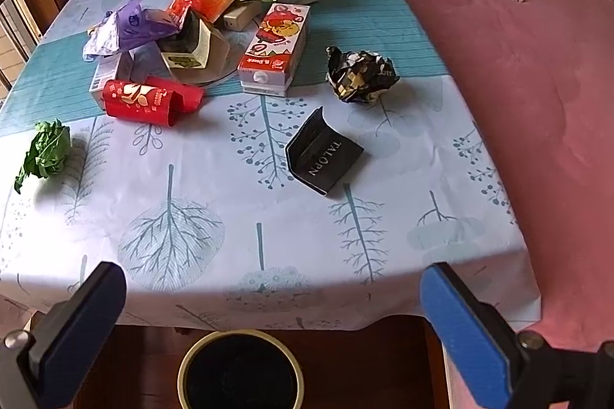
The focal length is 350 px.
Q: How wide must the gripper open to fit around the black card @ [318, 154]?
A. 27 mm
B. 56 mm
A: B
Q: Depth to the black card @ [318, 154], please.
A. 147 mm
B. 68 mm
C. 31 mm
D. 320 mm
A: D
